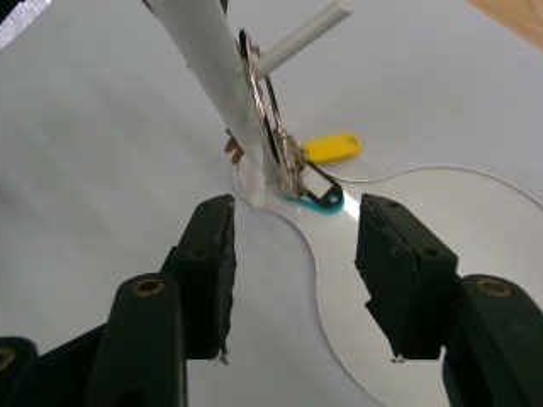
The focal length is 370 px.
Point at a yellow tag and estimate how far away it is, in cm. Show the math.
Position in the image: (330, 148)
Endpoints: (305, 153), (358, 140)
Size in the image = √((358 − 305)² + (153 − 140)²) = 55 px
Real size ≈ 4.2 cm
Depth = focal length × real size ÷ size in the image = 370 × 4.2 ÷ 55 = 28.3 cm
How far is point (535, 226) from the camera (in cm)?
24.4
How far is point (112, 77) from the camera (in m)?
0.34
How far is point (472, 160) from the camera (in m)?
0.27
